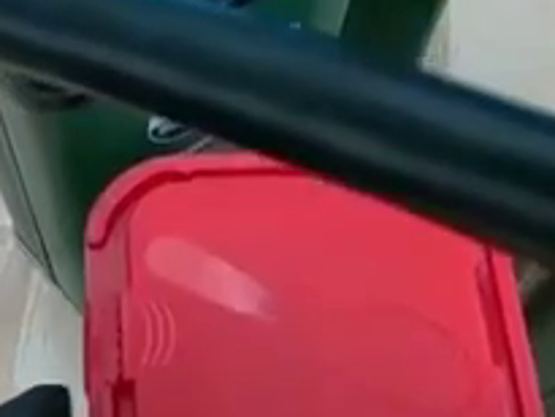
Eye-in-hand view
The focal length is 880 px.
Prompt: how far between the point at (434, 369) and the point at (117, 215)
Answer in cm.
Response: 3.8 centimetres.

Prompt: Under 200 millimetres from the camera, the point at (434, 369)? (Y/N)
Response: Y.

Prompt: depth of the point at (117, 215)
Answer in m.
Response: 0.096 metres.

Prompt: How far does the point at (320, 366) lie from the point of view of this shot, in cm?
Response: 9.0 centimetres.

